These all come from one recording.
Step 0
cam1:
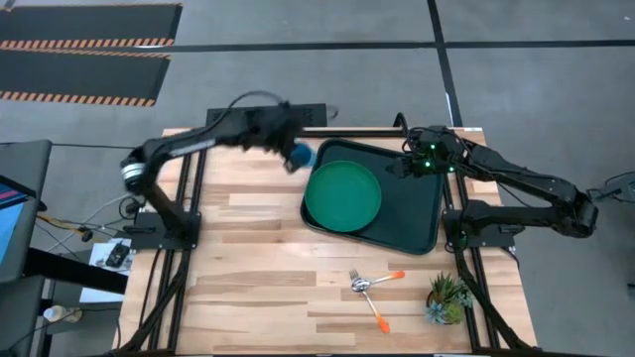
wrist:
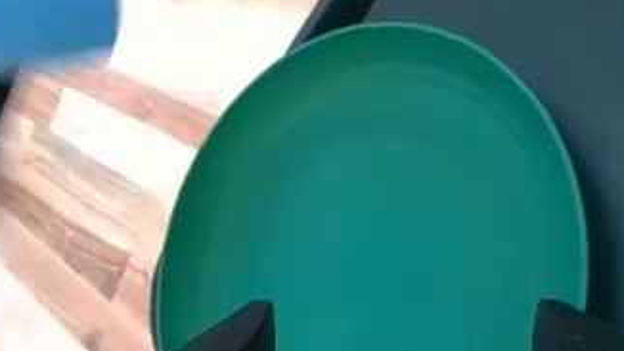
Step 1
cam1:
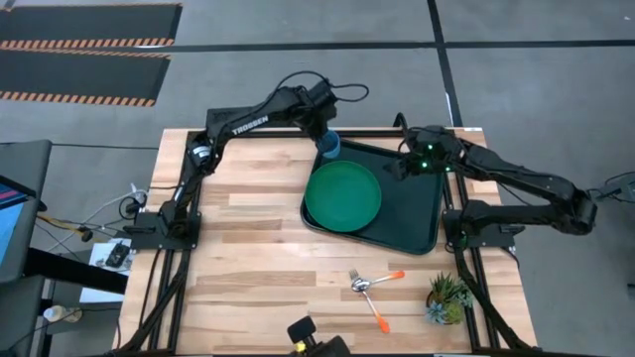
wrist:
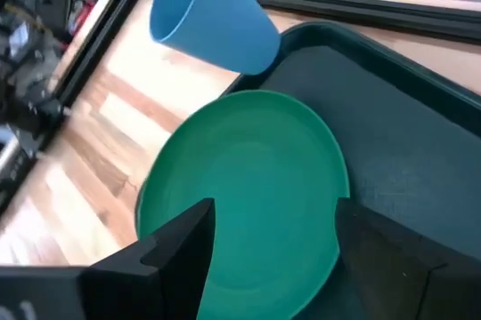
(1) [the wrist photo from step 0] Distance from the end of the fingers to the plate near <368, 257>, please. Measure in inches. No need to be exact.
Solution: approx. 8 inches
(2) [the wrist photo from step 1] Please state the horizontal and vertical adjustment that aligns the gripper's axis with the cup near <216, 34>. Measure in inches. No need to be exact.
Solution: left 1 inch / up 3 inches
